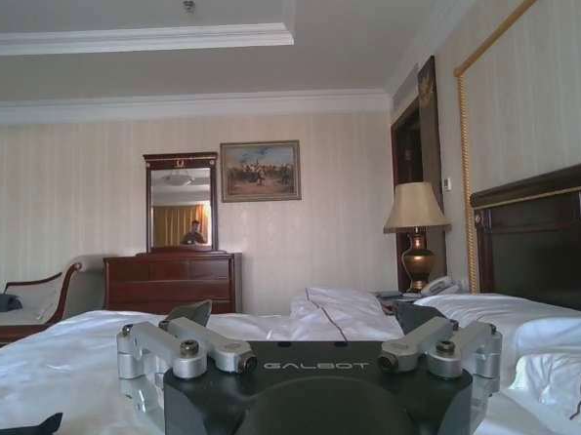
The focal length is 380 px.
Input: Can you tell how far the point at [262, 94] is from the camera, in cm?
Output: approx. 371.9 centimetres
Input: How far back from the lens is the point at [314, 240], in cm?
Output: approx. 364.1 centimetres
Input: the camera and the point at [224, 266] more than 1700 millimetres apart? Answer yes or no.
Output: yes
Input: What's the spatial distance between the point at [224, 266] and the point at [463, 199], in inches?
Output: approx. 75.0 inches
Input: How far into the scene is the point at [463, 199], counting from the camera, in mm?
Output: approx. 2243 millimetres
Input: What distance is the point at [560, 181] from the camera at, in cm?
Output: approx. 137.5 centimetres
